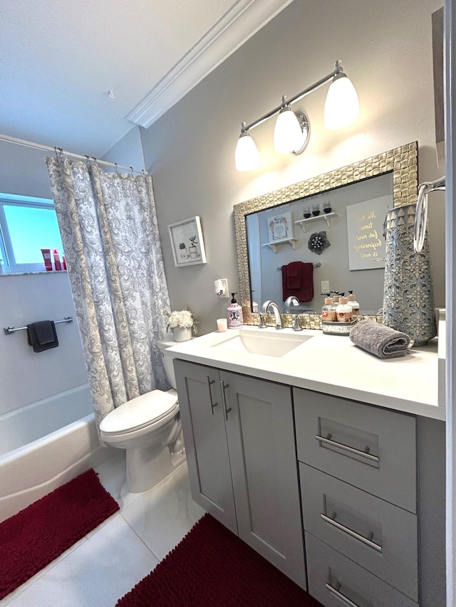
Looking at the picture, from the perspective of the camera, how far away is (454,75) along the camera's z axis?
0.93ft

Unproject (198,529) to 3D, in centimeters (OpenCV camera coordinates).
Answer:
(-14, 111, 121)

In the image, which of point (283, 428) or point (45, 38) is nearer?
point (283, 428)

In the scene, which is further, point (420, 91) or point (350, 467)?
point (420, 91)

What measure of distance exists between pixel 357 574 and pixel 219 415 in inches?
23.6

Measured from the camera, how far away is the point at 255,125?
1219mm

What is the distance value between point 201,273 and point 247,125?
902mm

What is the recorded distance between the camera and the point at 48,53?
1.28 meters

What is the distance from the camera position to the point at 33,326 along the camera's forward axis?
6.79 feet

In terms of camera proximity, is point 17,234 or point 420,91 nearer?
point 420,91

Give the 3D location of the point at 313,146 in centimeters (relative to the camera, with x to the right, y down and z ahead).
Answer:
(39, -72, 113)

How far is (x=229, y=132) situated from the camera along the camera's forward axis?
141 cm

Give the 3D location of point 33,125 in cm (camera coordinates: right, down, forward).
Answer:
(-142, -130, 182)

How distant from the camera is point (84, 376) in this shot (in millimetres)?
2389

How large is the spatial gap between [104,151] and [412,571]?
3.12m

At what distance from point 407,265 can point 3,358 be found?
106 inches

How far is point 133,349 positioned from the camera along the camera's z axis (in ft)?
5.84

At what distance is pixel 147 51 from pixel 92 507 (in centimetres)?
254

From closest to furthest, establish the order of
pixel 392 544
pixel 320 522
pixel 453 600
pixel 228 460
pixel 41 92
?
1. pixel 453 600
2. pixel 392 544
3. pixel 320 522
4. pixel 228 460
5. pixel 41 92

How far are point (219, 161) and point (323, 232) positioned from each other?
0.79 meters

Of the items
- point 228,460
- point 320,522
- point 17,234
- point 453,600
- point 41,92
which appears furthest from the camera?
point 17,234

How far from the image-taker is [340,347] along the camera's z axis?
0.92 m

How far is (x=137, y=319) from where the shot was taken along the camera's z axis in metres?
1.78
